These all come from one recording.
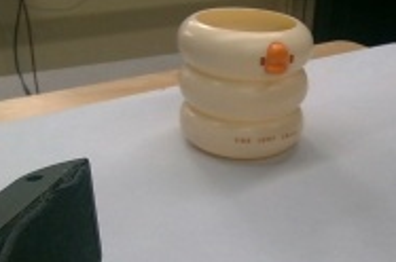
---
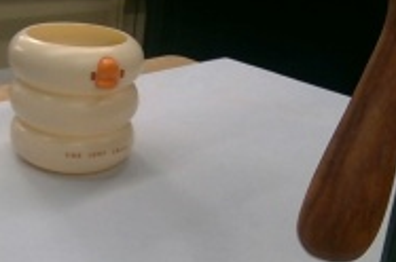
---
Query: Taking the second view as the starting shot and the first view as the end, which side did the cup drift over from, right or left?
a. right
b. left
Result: b
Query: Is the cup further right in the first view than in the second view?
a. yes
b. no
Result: a
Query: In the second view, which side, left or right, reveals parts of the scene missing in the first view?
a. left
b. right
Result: b
